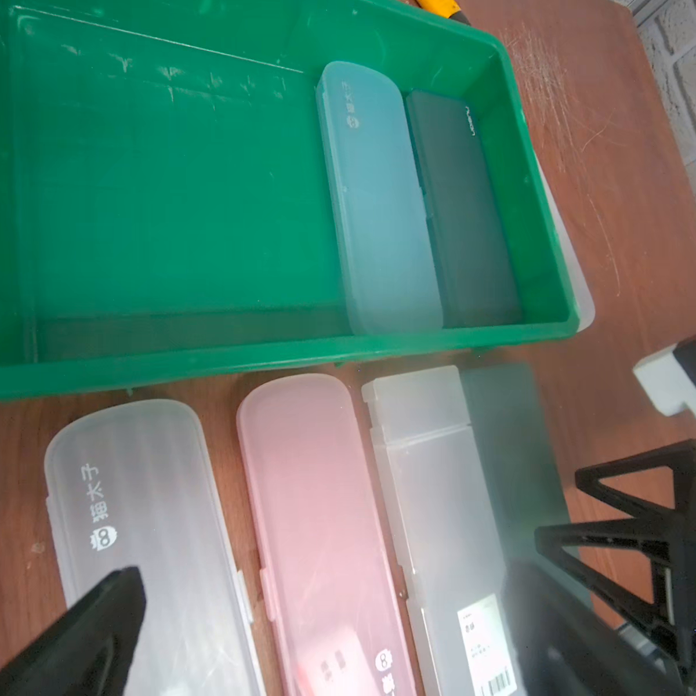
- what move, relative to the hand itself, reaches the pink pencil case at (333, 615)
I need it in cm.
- right 0.4cm, down 13.5cm and forward 7.5cm
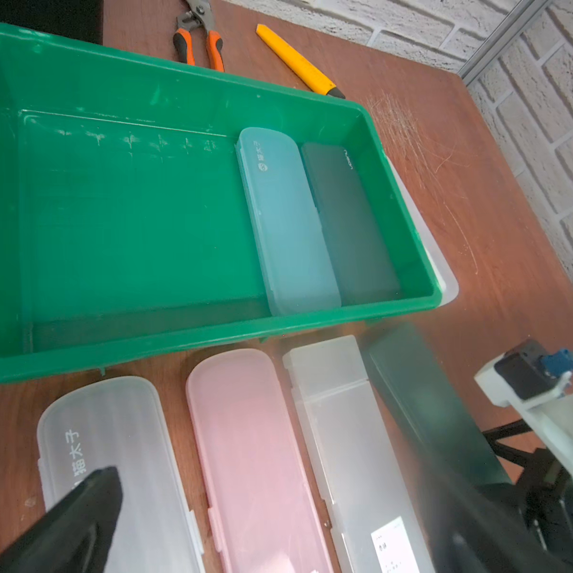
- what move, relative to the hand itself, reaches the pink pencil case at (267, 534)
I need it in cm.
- left 0.3cm, down 15.8cm and forward 7.0cm
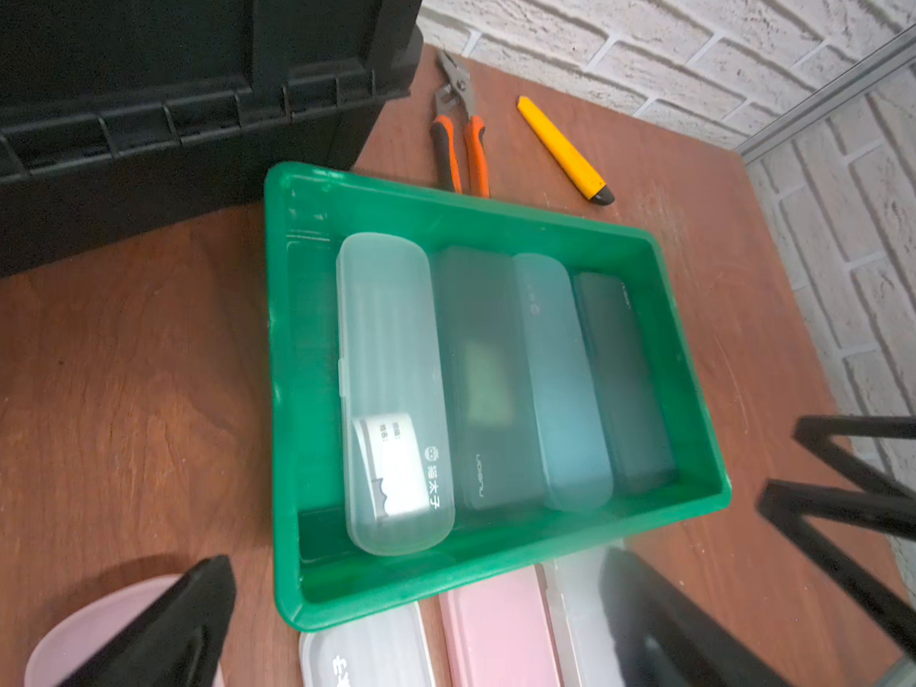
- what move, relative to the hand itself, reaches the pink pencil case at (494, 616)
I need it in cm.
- right 5.1cm, down 19.5cm and forward 10.3cm
